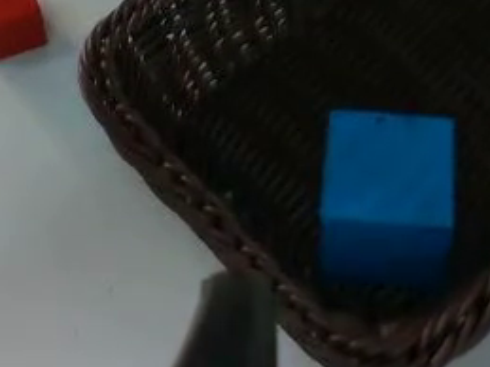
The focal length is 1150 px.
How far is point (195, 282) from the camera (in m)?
0.49
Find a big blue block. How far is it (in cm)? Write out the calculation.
Location: (386, 214)
Edges: (383, 282), (392, 114)
Size in pixels = sqrt((392 - 383)^2 + (282 - 114)^2) = 168 px
True size: about 7.0 cm
Depth = focal length * true size / size in pixels = 1150 * 7.0 / 168 = 47.9 cm
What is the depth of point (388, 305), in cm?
48.0
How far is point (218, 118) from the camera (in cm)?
52.6
